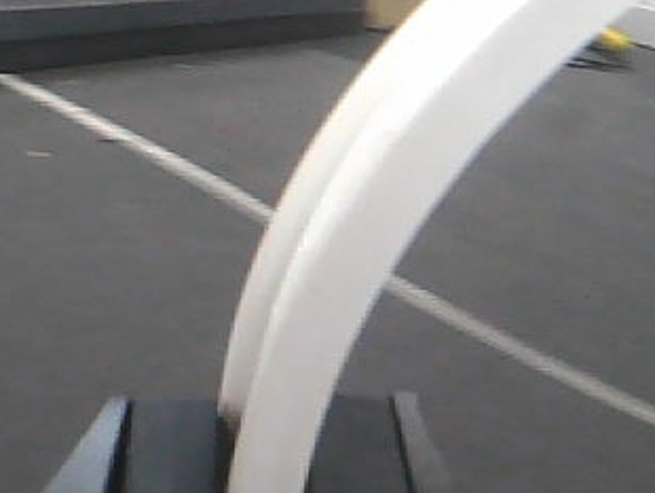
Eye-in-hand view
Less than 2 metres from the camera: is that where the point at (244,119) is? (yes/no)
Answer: yes
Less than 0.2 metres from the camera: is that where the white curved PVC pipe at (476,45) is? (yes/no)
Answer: yes
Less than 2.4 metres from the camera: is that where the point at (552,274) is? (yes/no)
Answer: yes
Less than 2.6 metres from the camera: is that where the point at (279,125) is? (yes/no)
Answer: yes
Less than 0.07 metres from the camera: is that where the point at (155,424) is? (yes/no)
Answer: no
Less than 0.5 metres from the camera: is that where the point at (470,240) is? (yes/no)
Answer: no
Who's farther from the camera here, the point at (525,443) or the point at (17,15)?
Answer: point at (17,15)
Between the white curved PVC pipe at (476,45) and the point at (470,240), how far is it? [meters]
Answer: 0.959
